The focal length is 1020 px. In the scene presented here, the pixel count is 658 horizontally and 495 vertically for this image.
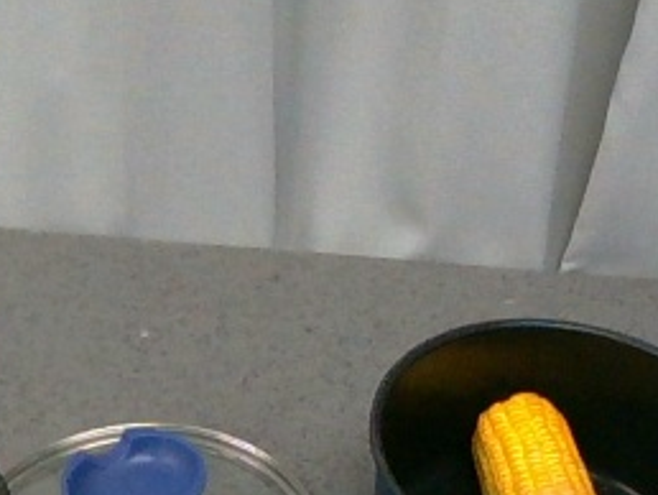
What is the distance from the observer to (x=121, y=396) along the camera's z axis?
1.857 ft

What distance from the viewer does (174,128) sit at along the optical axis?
2.194 feet

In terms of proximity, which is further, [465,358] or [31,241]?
[31,241]

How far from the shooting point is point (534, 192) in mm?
676

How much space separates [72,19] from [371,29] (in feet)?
0.61

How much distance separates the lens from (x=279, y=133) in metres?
0.68

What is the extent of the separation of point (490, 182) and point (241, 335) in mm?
193

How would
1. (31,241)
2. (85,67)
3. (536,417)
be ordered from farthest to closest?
(31,241)
(85,67)
(536,417)

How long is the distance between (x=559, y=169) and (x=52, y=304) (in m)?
0.34

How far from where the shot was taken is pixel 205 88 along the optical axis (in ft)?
2.14

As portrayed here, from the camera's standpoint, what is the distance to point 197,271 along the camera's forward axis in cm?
68.1

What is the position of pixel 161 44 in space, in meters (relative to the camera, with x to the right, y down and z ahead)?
(-0.103, -0.125, 0.641)

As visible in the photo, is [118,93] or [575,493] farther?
[118,93]

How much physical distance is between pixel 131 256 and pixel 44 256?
58 millimetres

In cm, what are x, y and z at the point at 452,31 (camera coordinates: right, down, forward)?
(7.4, -12.9, 62.1)

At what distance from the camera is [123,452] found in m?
0.45

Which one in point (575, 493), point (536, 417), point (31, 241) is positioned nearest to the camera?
point (575, 493)

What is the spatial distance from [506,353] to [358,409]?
0.11 metres

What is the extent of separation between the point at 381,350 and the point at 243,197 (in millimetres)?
153

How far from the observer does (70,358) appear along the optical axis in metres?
0.59

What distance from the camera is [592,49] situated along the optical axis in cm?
63.6

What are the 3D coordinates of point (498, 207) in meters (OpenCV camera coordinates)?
(0.113, -0.026, 0.684)

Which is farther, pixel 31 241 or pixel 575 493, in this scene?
pixel 31 241
